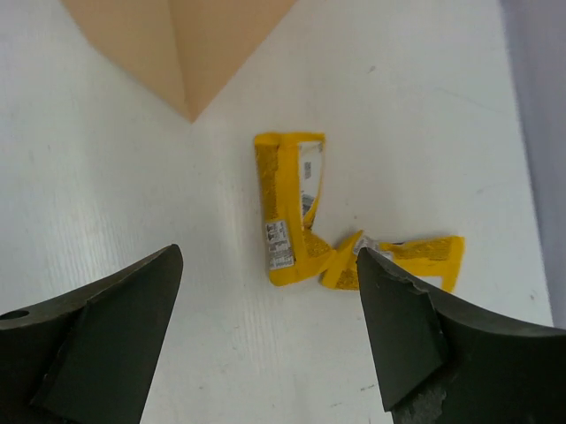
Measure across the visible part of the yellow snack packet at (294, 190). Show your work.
Actual span ≈ 13.1 cm
Opposite edges: (289, 133), (302, 279)
Span in the image = √((302 − 289)² + (279 − 133)²) = 147 px
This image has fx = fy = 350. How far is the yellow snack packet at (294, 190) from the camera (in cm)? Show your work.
Depth = focal length × actual span / span in the image = 350 × 13.1 / 147 = 31.2 cm
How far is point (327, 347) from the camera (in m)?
0.333
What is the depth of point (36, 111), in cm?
29.0
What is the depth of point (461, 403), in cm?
6.8
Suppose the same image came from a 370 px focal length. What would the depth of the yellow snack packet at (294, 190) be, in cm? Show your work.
Depth = focal length × actual span / span in the image = 370 × 13.1 / 147 = 33.0 cm
